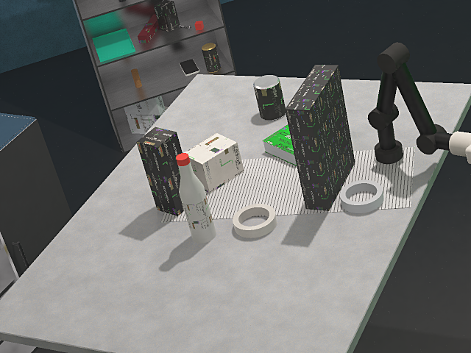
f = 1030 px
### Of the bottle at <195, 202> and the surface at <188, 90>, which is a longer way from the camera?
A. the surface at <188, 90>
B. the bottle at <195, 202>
A. the surface at <188, 90>

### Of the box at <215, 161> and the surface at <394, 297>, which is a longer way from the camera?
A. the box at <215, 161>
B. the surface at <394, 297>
B. the surface at <394, 297>

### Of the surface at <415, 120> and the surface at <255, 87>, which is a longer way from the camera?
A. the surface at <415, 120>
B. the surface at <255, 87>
B. the surface at <255, 87>

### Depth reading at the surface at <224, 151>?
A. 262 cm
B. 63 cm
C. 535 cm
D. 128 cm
A. 262 cm

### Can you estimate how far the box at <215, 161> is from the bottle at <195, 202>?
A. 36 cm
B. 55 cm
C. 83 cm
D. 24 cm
D. 24 cm

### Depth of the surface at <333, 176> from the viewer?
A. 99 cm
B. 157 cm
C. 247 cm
C. 247 cm

